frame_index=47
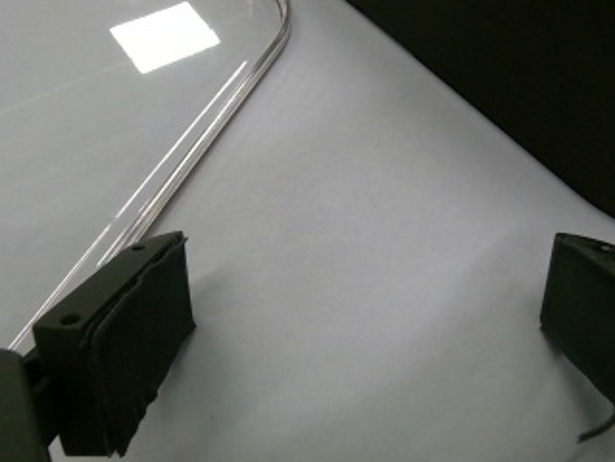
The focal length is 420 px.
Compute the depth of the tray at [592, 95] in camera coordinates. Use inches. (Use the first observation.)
3.5 inches

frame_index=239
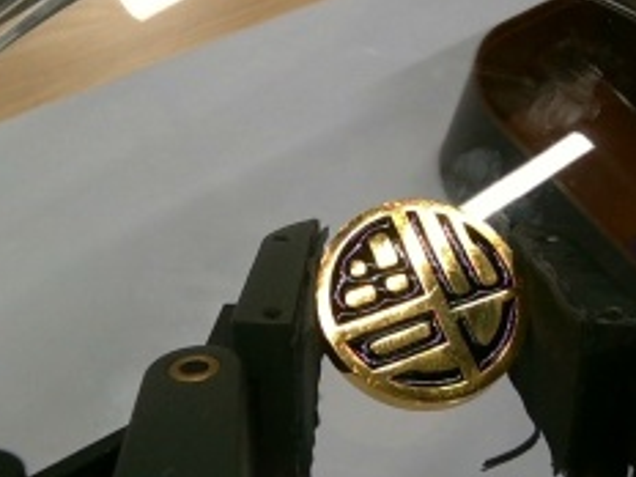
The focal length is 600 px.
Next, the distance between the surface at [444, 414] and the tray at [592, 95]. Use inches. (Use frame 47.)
3.1 inches

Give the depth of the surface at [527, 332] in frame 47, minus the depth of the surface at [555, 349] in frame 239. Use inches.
0.9 inches

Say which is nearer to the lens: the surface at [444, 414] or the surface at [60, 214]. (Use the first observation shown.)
the surface at [444, 414]

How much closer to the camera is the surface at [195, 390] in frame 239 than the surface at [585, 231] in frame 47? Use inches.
1.6 inches

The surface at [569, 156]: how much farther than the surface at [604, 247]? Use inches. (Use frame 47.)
1.1 inches

